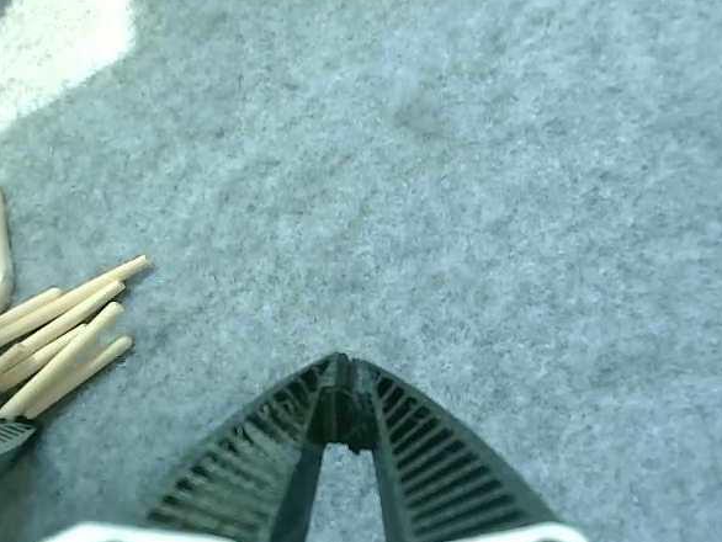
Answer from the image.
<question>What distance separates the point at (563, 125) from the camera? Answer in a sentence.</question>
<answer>The point at (563, 125) sits about 7.0in away.</answer>
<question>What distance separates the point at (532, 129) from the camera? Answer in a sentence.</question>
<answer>The point at (532, 129) sits about 7.1in away.</answer>
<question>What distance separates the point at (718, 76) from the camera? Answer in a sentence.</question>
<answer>The point at (718, 76) sits about 6.6in away.</answer>
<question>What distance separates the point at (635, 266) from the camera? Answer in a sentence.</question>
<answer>The point at (635, 266) sits about 6.2in away.</answer>
